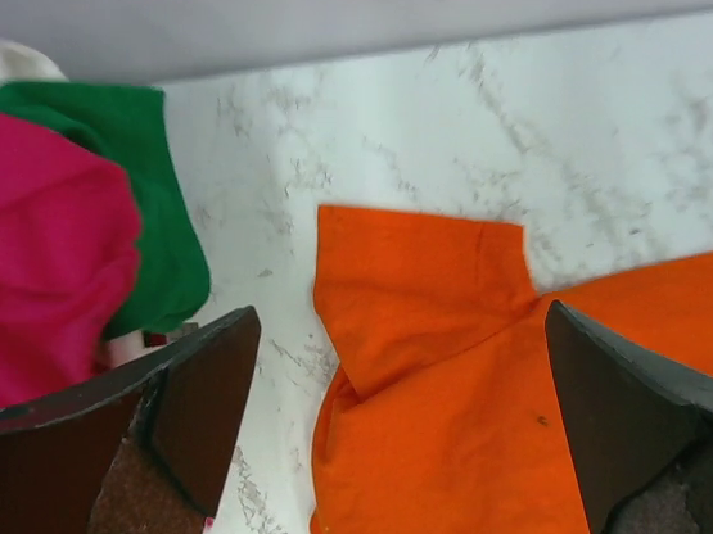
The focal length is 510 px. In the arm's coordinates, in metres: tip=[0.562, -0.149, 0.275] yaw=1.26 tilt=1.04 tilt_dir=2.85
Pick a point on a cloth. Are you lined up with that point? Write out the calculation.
Cloth: pixel (113, 121)
Where the gripper would land if it went straight down: (415, 326)
Error right in the image ≈ -0.166 m
Error up in the image ≈ 0.112 m
Image right, in the arm's axes = (cos(yaw), sin(yaw)) = (cos(1.26), sin(1.26)) = (0.306, 0.952)
Image up, in the arm's axes = (-sin(yaw), cos(yaw)) = (-0.952, 0.306)
Move = error right × image right + error up × image up = -0.166 × (0.306, 0.952) + 0.112 × (-0.952, 0.306) = (-0.157, -0.124) m
Goal = tip + move = (0.562, -0.149) + (-0.157, -0.124) = (0.405, -0.273) m
Distance to move = √((-0.157)² + (-0.124)²) = 0.200 m
Lined up (within 0.02 m)? 0.200 ≥ 0.02, so no
